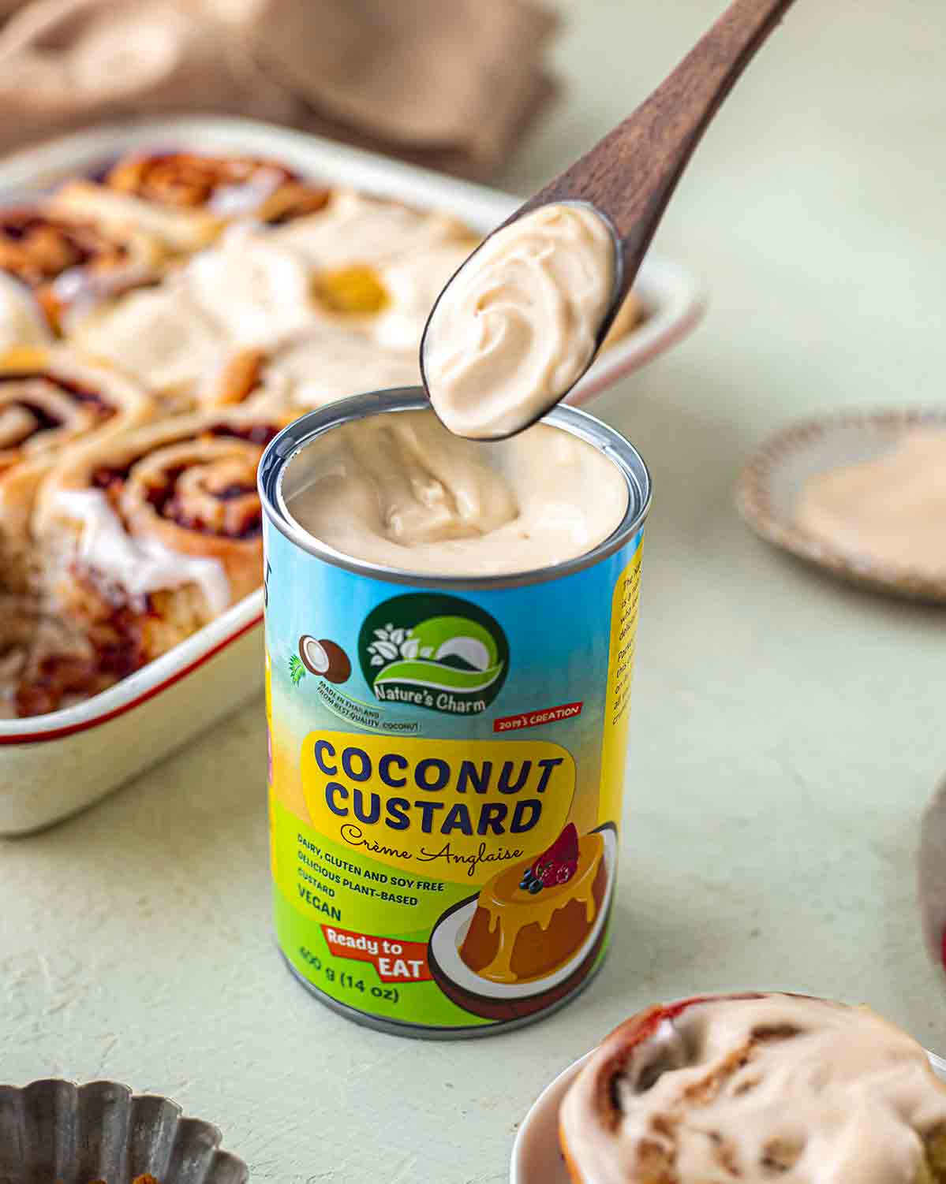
Can I get the width of the can of coconut custard?
[A] 135 mm
[B] 67 mm
[B] 67 mm
Determine whether the metal can rim or the can of coconut custard is larger by longest dimension.
[A] the metal can rim
[B] the can of coconut custard
[B] the can of coconut custard
which one is more distant the cinnamon roll at x=143, y=546 or the metal can rim
[A] the metal can rim
[B] the cinnamon roll
[B] the cinnamon roll
I want to know how far the metal can rim at x=417, y=400 is from the cinnamon roll at x=143, y=546.
[A] 296 mm
[B] 142 mm
[B] 142 mm
